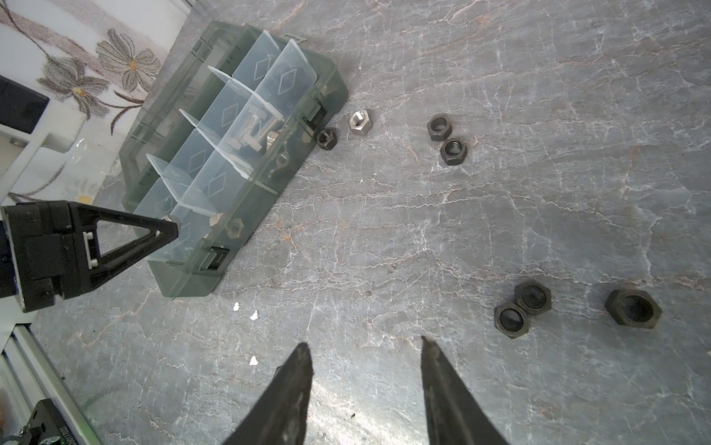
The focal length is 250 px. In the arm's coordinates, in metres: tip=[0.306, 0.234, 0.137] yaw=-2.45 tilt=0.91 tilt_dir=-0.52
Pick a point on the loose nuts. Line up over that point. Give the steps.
Loose nuts: pixel (630, 308)
Going straight down, the gripper lands at: (426, 334)
Error right in the picture ≈ 0.129 m
Error up in the picture ≈ 0.016 m
Picture right, in the arm's axes = (cos(yaw), sin(yaw)) = (cos(-2.45), sin(-2.45)) = (-0.770, -0.638)
Picture up, in the arm's axes = (-sin(yaw), cos(yaw)) = (0.638, -0.770)
Move = error right · picture right + error up · picture up = 0.129 · (-0.770, -0.638) + 0.016 · (0.638, -0.770) = (-0.089, -0.095) m
New position = tip + move = (0.306, 0.234) + (-0.089, -0.095) = (0.217, 0.139) m
Length of the move = √((-0.089)² + (-0.095)²) = 0.130 m
Already lined up (within 0.02 m)? 0.130 ≥ 0.02, so no
